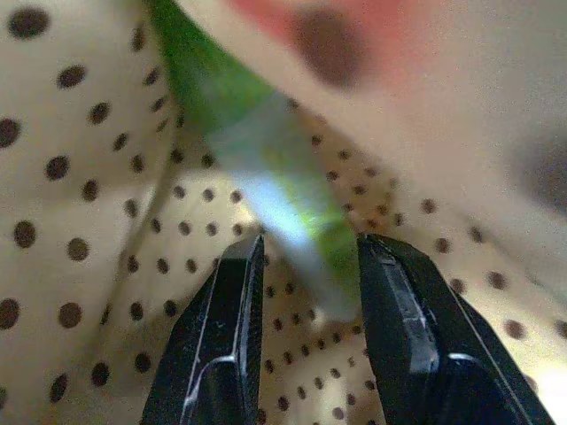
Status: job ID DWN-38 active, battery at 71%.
Q1. Report the depth value at the surface at (548, 377). I need it in inches. Roughly is fine.
A1. 4 inches.

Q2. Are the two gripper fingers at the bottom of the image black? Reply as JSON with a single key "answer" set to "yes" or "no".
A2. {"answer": "yes"}

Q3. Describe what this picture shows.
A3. Two black gripper fingers point toward a blurry, long green and whitish object lying amid pale material with dark dots.

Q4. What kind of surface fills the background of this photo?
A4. The background is a pale, cream-coloured material covered in dark dots.

Q5. am i right that the point located at (266, 177) is further from camera than the surface at (534, 13)
(Y/N)
A5. Y.

Q6. How do the surface at (550, 336) and the surface at (233, 319) compare, which is closer to the camera?
A6. The surface at (233, 319).

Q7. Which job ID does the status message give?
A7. The job ID is DWN-38.

